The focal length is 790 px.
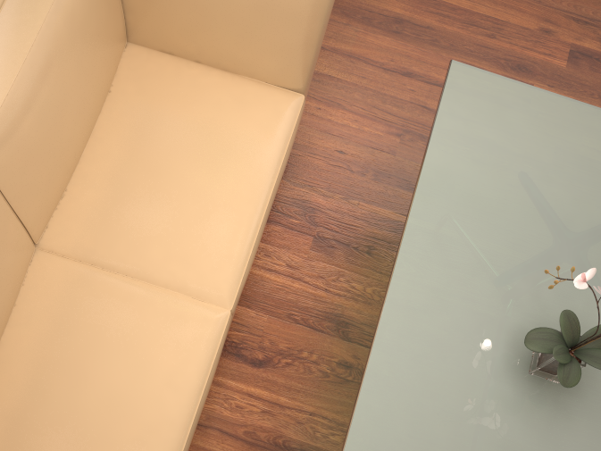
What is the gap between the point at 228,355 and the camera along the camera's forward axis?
257cm

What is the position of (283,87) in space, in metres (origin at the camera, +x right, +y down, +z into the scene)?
(-0.06, -0.43, 2.57)

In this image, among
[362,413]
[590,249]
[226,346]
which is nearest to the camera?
[362,413]

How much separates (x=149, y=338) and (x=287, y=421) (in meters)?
0.63

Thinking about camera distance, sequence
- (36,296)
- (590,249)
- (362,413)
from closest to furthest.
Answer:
1. (362,413)
2. (36,296)
3. (590,249)

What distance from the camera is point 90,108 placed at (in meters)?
2.31

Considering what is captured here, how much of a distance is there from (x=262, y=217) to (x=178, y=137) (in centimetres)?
35

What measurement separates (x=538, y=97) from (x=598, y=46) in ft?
3.41

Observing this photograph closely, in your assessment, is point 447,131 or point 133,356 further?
point 447,131

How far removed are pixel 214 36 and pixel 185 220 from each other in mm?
578

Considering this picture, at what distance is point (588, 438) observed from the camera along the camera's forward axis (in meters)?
2.05

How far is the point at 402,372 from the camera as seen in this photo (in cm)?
205

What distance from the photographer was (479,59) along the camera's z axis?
3.25m

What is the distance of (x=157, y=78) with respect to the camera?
2.51 metres

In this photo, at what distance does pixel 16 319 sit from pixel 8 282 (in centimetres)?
13

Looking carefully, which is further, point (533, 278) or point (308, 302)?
point (308, 302)

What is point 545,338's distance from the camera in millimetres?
1995

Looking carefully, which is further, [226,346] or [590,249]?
[226,346]

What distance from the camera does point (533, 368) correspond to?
210 cm

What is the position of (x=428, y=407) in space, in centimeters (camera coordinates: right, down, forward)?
(33, 47, 202)

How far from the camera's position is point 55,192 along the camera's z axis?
222 centimetres

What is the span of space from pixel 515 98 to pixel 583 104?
0.69ft

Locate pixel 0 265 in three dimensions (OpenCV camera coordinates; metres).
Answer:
(-0.77, 0.10, 1.98)
